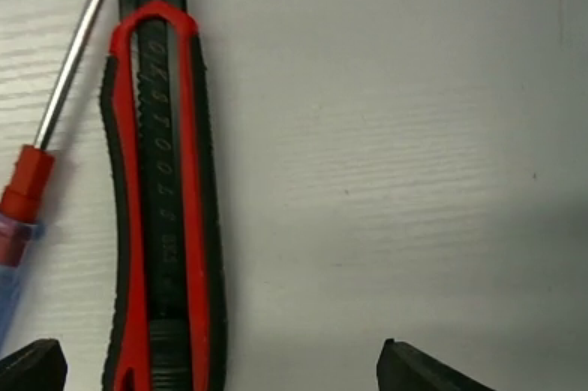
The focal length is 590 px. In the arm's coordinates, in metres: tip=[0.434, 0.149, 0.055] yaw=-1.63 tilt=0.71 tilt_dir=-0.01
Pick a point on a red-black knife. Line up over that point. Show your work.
Red-black knife: pixel (164, 214)
Where the gripper would land: (224, 319)
Gap right in the picture ~ -0.018 m
Gap up in the picture ~ 0.033 m
Picture right, in the arm's axes = (cos(yaw), sin(yaw)) = (cos(-1.63), sin(-1.63)) = (-0.059, -0.998)
Picture up, in the arm's axes = (-sin(yaw), cos(yaw)) = (0.998, -0.059)
Move = gap right * picture right + gap up * picture up = -0.018 * (-0.059, -0.998) + 0.033 * (0.998, -0.059) = (0.034, 0.016) m
Target = tip + move = (0.434, 0.149) + (0.034, 0.016) = (0.468, 0.165) m
Length of the move = sqrt(0.034**2 + 0.016**2) = 0.038 m
Already lined up (within 0.02 m)? 0.038 >= 0.02, so no
